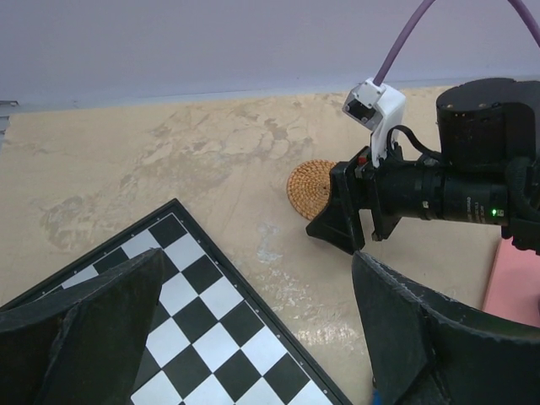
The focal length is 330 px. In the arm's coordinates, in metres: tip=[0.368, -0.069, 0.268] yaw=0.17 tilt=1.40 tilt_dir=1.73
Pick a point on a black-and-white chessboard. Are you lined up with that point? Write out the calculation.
Black-and-white chessboard: at (220, 349)
Spot straight below the gripper: (250, 345)
Error right in the picture ≈ -0.031 m
Error up in the picture ≈ -0.005 m
Picture right, in the arm's axes = (cos(yaw), sin(yaw)) = (cos(0.17), sin(0.17)) = (0.986, 0.169)
Picture up, in the arm's axes = (-sin(yaw), cos(yaw)) = (-0.169, 0.986)
Move = error right · picture right + error up · picture up = -0.031 · (0.986, 0.169) + (-0.005) · (-0.169, 0.986) = (-0.030, -0.010) m
Goal = tip + move = (0.368, -0.069) + (-0.030, -0.010) = (0.338, -0.079) m
Distance to move = √((-0.030)² + (-0.010)²) = 0.032 m
Lined up (within 0.02 m)? 0.032 ≥ 0.02, so no
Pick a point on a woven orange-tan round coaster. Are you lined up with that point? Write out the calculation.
Woven orange-tan round coaster: at (308, 185)
Spot straight below the gripper: (250, 345)
Error right in the picture ≈ 0.074 m
Error up in the picture ≈ 0.218 m
Picture right, in the arm's axes = (cos(yaw), sin(yaw)) = (cos(0.17), sin(0.17)) = (0.986, 0.169)
Picture up, in the arm's axes = (-sin(yaw), cos(yaw)) = (-0.169, 0.986)
Move = error right · picture right + error up · picture up = 0.074 · (0.986, 0.169) + 0.218 · (-0.169, 0.986) = (0.036, 0.227) m
Goal = tip + move = (0.368, -0.069) + (0.036, 0.227) = (0.404, 0.158) m
Distance to move = √(0.036² + 0.227²) = 0.230 m
Lined up (within 0.02 m)? 0.230 ≥ 0.02, so no
